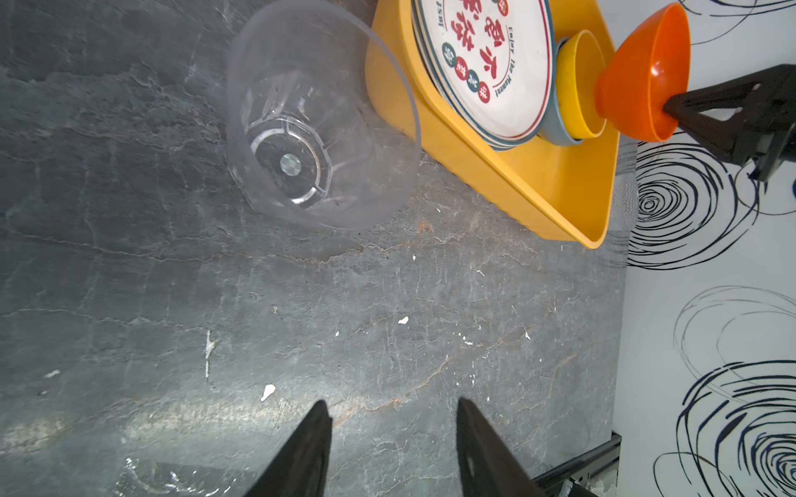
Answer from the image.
<question>In this wrist-camera image, is the orange bowl at x=645, y=75 closer to the camera than the yellow-orange bin at x=548, y=183 or farther from it? Return JSON.</question>
<answer>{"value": "closer"}</answer>
<question>For the orange bowl at x=645, y=75 to end up horizontally centred in the image, which way sideways does it need to move? Return JSON.</question>
<answer>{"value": "left"}</answer>
<question>which way from the yellow-orange bin at x=548, y=183 are the jaws in the image, right or left? Return JSON.</question>
<answer>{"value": "left"}</answer>
<question>In this photo, is the gripper on the right or the left side of the yellow bowl at x=570, y=81? Return JSON.</question>
<answer>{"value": "left"}</answer>
<question>Should the gripper move up or down in the image if it needs to get away from the orange bowl at x=645, y=75? Return JSON.</question>
<answer>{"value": "down"}</answer>
<question>Which vertical image direction should the gripper follow to line up with the yellow bowl at x=570, y=81? Return JSON.</question>
<answer>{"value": "up"}</answer>
